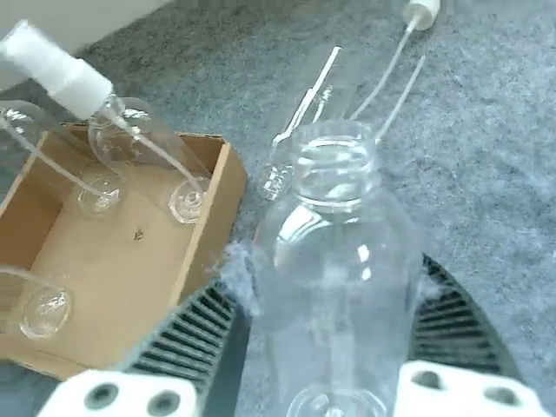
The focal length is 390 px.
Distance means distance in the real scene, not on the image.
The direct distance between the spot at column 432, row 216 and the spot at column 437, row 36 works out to 14.9 centimetres.
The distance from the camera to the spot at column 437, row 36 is 29.5 centimetres.
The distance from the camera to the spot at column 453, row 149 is 25.1 centimetres.
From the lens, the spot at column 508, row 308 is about 20.5 centimetres away.
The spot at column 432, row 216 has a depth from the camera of 23.6 centimetres.
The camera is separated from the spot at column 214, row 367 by 8.9 centimetres.
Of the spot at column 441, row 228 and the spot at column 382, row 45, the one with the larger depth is the spot at column 382, row 45.
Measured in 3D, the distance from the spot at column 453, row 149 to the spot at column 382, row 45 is 10.7 centimetres.
